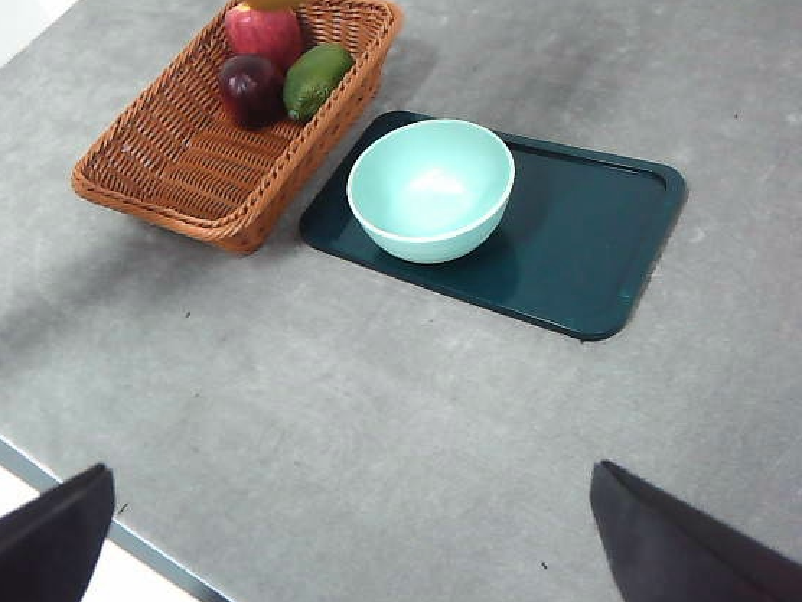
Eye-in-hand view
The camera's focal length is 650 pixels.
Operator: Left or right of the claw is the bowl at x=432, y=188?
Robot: right
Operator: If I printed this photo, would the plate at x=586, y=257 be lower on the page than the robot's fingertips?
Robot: no
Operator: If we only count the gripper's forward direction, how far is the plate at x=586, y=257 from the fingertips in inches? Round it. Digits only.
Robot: 14
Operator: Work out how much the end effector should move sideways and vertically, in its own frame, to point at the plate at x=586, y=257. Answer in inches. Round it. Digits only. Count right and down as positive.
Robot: (7, 2)
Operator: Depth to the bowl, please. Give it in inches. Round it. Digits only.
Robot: 20
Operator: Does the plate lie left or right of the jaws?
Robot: right
